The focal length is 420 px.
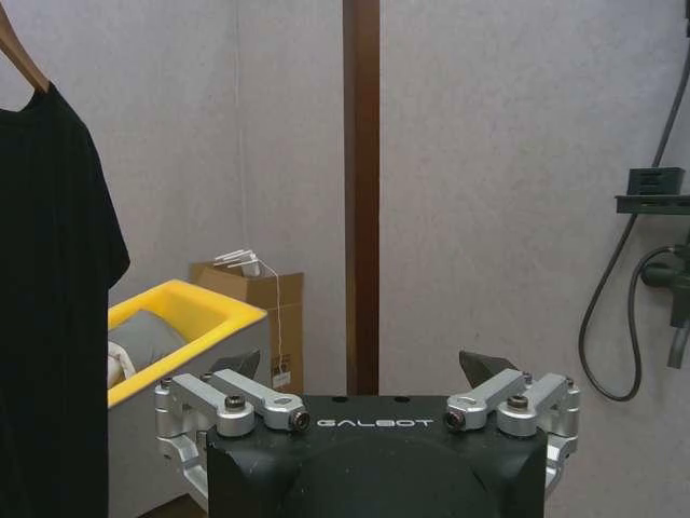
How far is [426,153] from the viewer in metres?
1.227

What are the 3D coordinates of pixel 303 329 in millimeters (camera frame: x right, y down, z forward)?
(-140, 256, 1612)

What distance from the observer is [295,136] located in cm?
144.7

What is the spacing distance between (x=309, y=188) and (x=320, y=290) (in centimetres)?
37.1

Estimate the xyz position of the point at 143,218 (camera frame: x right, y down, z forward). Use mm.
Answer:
(-911, -204, 1951)

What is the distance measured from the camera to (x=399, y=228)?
51.06 inches

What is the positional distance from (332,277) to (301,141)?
48.4 cm

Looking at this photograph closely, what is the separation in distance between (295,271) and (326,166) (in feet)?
1.317

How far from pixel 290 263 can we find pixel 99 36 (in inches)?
52.64

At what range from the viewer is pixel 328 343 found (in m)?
1.562

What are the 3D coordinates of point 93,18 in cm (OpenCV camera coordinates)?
(-106.3, -104.9, 180.0)

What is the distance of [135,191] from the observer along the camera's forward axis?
1961mm

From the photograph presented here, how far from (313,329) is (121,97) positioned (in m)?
1.378

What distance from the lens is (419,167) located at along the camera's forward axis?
1.253 metres

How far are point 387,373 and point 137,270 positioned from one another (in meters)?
1.248

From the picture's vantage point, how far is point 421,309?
1.292 m

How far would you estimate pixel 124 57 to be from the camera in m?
1.889

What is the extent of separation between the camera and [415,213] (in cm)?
125.5
